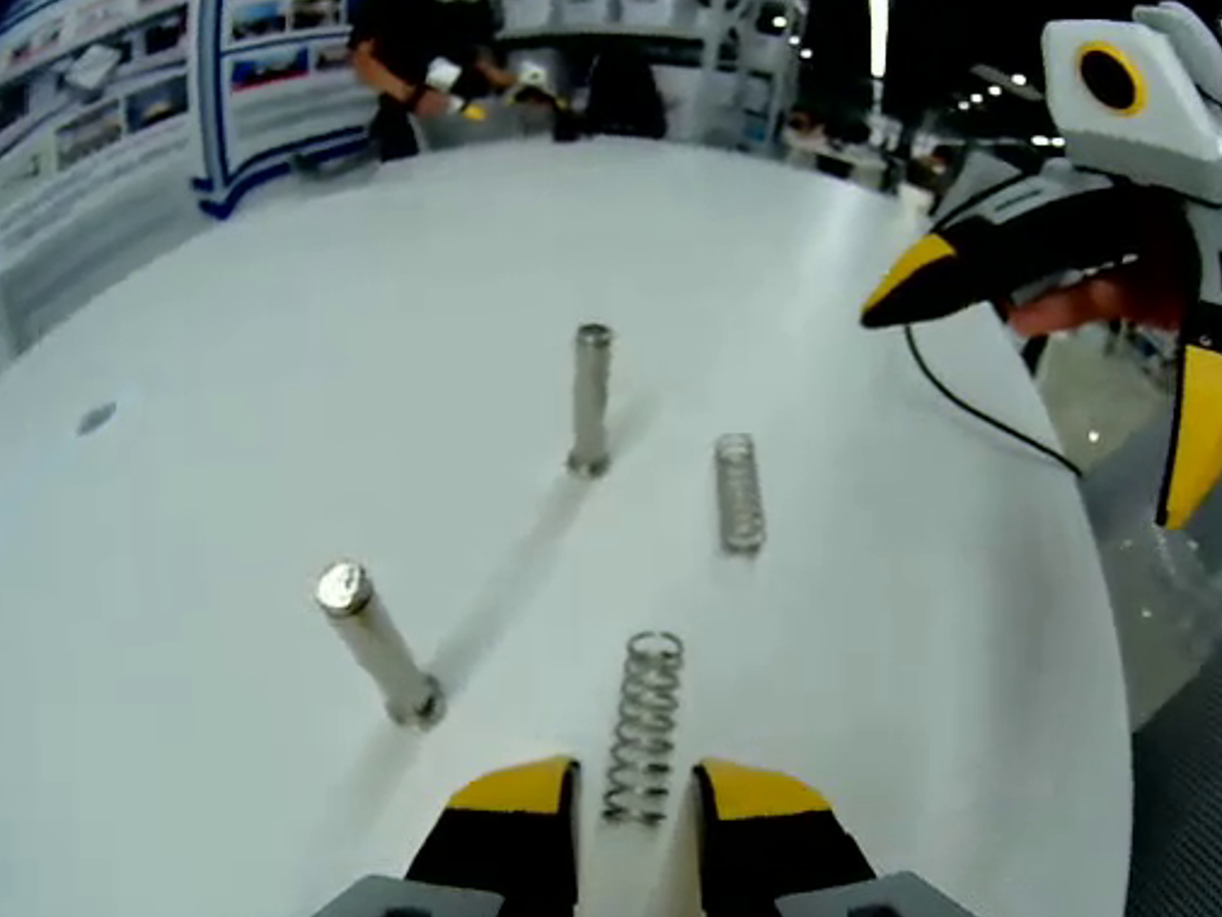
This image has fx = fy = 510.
The spring — how wide is it in reality?
=> 0.016 m.
How far does the spring lie from the point of view of this shot?
Options: 0.209 m | 0.137 m | 0.318 m | 0.090 m
=> 0.137 m
